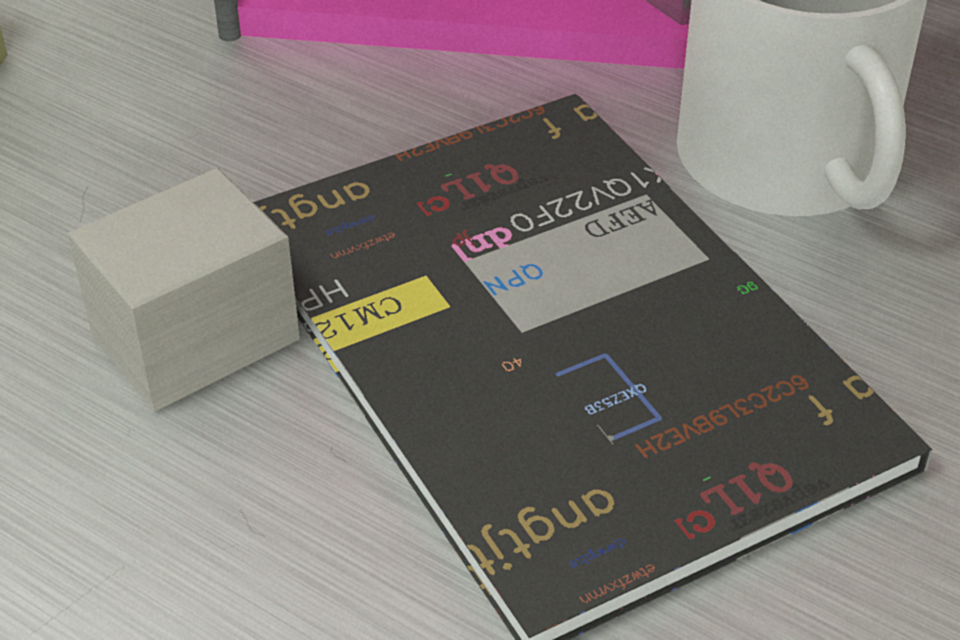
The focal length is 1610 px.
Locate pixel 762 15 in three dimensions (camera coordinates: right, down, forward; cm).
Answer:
(9.9, -10.7, 56.3)

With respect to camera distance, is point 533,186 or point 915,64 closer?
point 533,186

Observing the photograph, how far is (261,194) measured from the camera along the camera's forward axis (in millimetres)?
628

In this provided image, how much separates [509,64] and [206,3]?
0.473 feet

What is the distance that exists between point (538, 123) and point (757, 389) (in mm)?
162

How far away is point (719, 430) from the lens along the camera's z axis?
1.717ft

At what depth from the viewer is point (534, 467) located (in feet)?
1.68

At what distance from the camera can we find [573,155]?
2.056 feet

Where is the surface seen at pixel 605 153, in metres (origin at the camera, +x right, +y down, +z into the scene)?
(0.049, -0.065, 0.627)

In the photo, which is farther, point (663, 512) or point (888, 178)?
point (888, 178)

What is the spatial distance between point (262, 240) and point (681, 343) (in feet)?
0.48

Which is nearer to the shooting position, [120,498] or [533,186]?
[120,498]

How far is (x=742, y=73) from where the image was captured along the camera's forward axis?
58.3cm

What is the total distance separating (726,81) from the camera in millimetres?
591

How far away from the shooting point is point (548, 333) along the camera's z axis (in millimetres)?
556

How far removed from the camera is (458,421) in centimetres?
52.6

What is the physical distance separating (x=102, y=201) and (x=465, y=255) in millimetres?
149

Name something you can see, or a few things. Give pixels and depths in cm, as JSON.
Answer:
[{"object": "book", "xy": [577, 367], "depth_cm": 54.4}]
